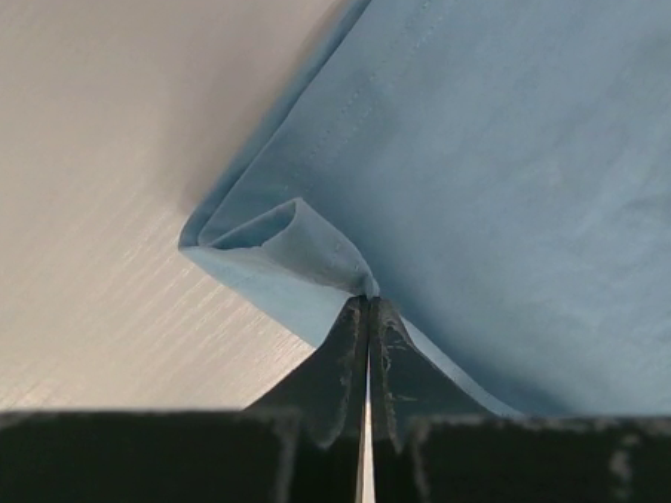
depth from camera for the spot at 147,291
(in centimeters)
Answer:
19.5 centimeters
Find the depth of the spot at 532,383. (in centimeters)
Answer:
22.0 centimeters
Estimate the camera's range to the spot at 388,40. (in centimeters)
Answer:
17.7 centimeters
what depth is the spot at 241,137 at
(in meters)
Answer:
0.182 meters
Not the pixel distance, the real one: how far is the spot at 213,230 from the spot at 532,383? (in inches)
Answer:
5.2 inches
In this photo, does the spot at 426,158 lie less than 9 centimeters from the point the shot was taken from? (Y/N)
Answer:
N
